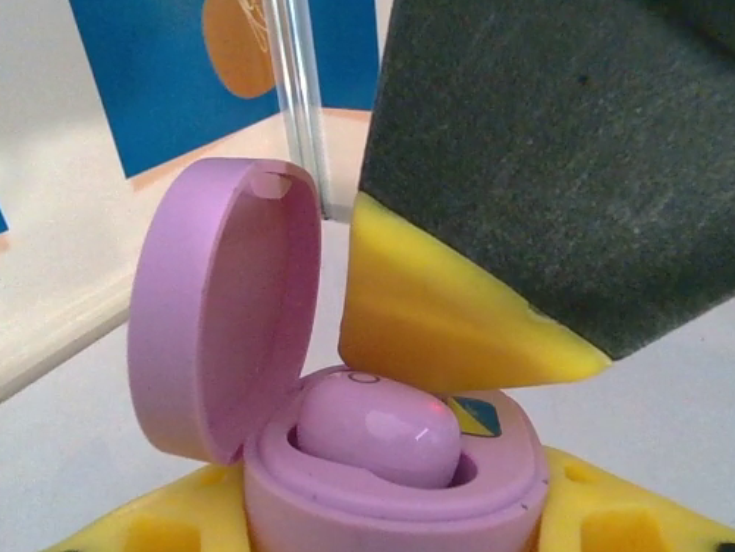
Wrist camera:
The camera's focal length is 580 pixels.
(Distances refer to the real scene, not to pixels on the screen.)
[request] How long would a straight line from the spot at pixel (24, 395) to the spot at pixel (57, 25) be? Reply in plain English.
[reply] The vector from the spot at pixel (24, 395) to the spot at pixel (57, 25) has a length of 0.329 metres.
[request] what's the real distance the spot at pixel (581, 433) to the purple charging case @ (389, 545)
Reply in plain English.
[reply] The segment joining the spot at pixel (581, 433) and the purple charging case @ (389, 545) has a length of 0.399 metres.
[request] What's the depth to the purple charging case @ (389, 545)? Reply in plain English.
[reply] From the viewpoint of this photo, the purple charging case @ (389, 545) is 0.057 metres away.
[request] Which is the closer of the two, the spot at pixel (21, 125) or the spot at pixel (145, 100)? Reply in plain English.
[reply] Out of the spot at pixel (21, 125) and the spot at pixel (145, 100), closest to the camera is the spot at pixel (21, 125).
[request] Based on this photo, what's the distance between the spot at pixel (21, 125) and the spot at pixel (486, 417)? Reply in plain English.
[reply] The distance from the spot at pixel (21, 125) to the spot at pixel (486, 417) is 0.552 metres.
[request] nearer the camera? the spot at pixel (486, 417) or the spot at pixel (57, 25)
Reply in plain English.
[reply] Of the spot at pixel (486, 417) and the spot at pixel (57, 25), the camera is closer to the spot at pixel (486, 417).
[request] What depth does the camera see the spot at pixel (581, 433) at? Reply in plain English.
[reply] The spot at pixel (581, 433) has a depth from the camera of 0.415 metres.
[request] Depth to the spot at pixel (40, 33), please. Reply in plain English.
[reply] The depth of the spot at pixel (40, 33) is 0.504 metres.
